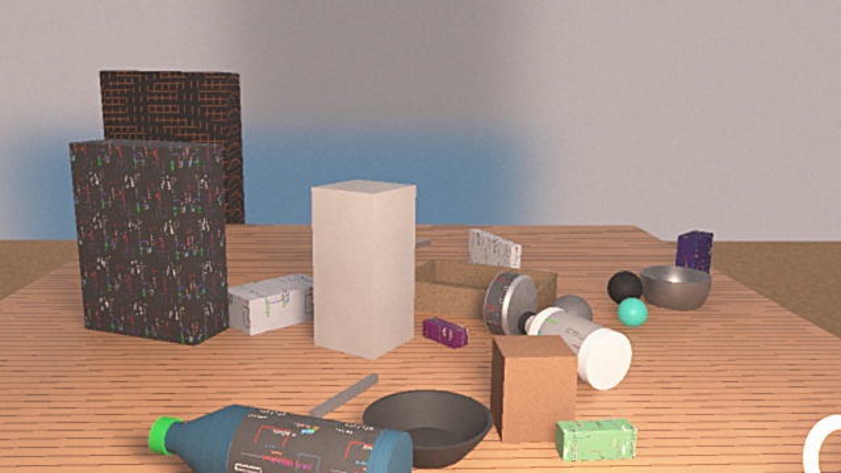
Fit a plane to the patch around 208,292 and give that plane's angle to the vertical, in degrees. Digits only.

0

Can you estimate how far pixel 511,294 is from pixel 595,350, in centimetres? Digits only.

16

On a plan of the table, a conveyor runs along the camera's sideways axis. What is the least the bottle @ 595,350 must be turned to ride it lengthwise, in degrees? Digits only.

61

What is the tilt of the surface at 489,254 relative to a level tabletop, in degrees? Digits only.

90

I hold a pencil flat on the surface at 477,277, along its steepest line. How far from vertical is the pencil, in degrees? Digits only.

1

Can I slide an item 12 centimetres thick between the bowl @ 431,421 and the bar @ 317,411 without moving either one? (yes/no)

No.

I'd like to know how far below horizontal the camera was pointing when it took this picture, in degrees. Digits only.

12

